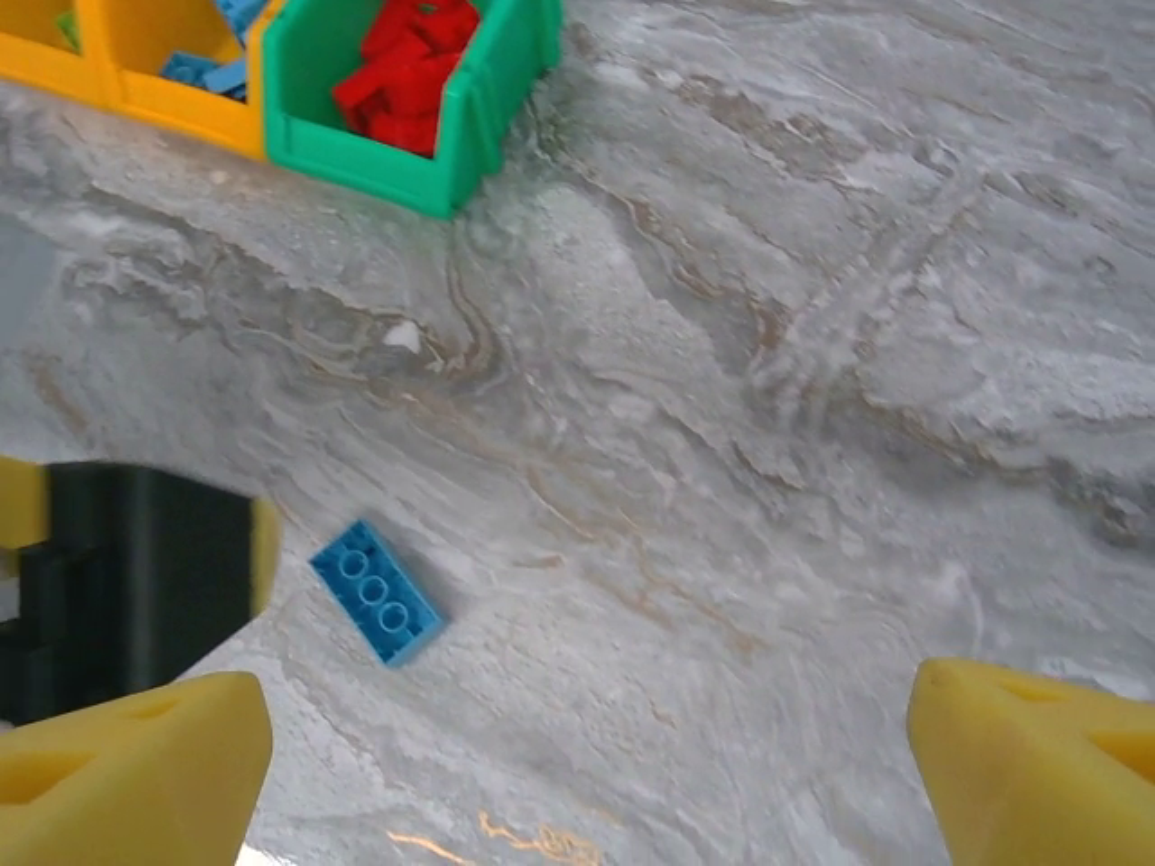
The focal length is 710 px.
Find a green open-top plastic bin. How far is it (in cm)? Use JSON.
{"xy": [314, 36], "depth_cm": 39.4}
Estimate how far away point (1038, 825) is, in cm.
7.0
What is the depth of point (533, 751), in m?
0.312
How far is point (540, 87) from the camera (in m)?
0.448
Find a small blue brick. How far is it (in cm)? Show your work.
Position in the image: (358, 567)
Endpoints: (336, 539), (419, 649)
Size in pixels = √((419 - 336)² + (649 - 539)²) = 138 px
Physical size ≈ 6.7 cm
Distance = focal length × physical size / size in pixels = 710 × 6.7 / 138 = 34.5 cm
